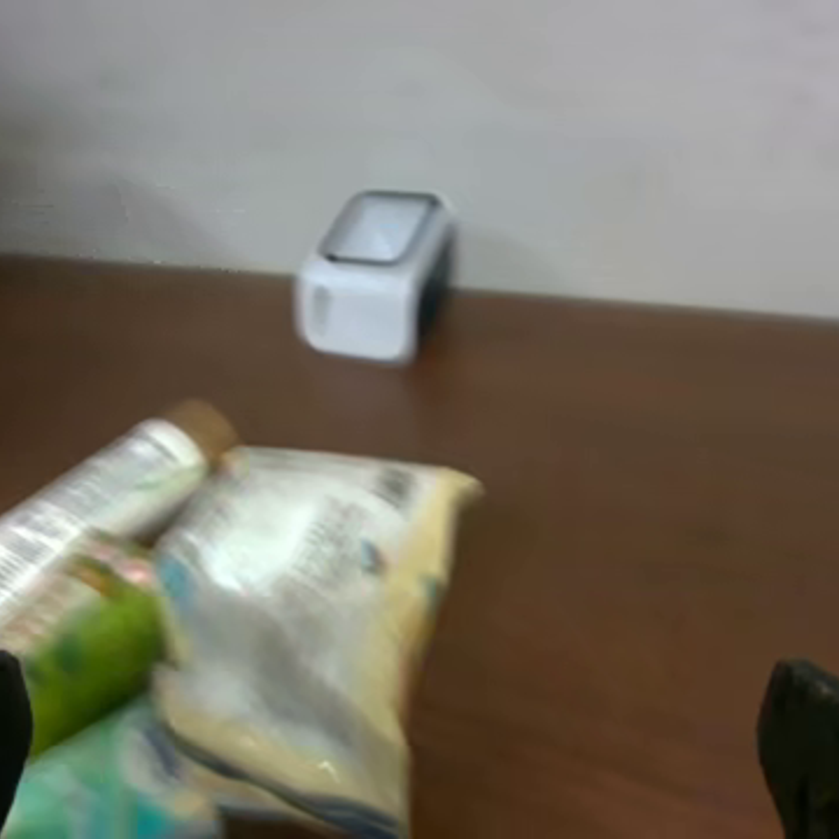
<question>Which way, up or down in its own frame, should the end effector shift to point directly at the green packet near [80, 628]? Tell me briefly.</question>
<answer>Go down.</answer>
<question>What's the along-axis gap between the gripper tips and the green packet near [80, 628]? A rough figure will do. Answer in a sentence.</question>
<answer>Projected onto the approach axis, the distance from the fingertips to the green packet near [80, 628] comes to 16 centimeters.</answer>
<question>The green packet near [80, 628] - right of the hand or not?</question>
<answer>Nope</answer>
